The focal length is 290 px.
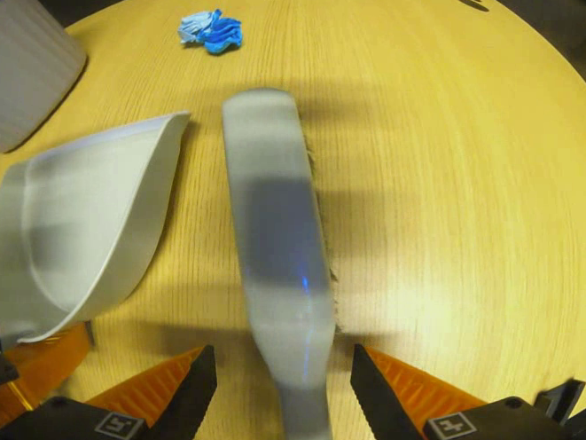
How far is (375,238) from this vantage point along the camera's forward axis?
0.164 meters

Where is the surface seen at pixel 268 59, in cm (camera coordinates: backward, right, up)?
(-19.9, -1.8, 15.1)

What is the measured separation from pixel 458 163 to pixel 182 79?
226mm

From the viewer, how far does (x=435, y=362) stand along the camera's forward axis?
0.144m

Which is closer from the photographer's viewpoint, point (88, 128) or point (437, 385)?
point (437, 385)

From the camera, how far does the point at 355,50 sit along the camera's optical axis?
199 mm

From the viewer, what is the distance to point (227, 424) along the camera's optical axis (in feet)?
0.458

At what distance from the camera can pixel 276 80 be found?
193 millimetres

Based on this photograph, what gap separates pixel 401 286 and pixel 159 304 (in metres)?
0.153

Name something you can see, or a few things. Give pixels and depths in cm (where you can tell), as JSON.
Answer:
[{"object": "tabletop", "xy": [469, 187], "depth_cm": 16.8}, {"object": "broom", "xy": [278, 249]}]

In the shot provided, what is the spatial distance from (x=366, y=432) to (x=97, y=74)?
1.422ft

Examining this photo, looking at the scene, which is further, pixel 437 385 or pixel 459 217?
pixel 459 217

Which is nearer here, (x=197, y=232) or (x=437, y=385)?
(x=437, y=385)

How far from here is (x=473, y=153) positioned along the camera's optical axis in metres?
0.174

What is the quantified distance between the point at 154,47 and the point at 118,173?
0.165 metres

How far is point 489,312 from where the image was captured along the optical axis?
0.149 meters

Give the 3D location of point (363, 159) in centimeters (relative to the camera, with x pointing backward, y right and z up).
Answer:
(-17.5, 4.6, 4.5)

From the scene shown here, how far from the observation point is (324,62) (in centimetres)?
19.6
